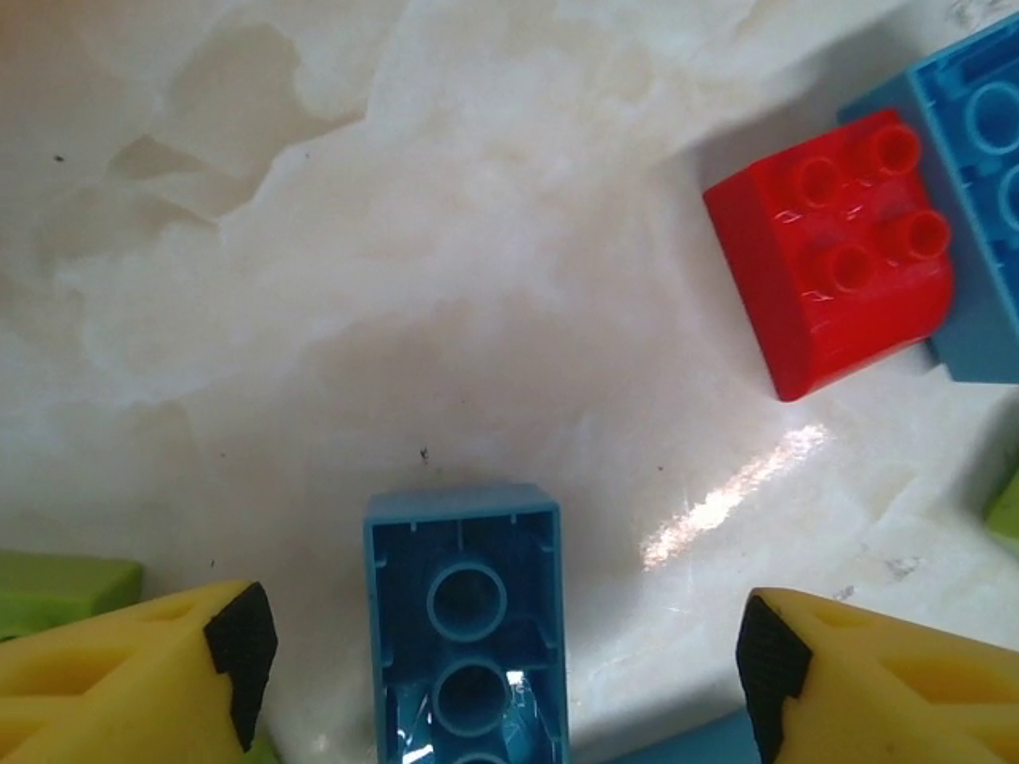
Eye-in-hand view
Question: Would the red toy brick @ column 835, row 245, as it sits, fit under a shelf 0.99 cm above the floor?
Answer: no

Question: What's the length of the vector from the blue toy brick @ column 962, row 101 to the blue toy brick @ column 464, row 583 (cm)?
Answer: 12.7 cm

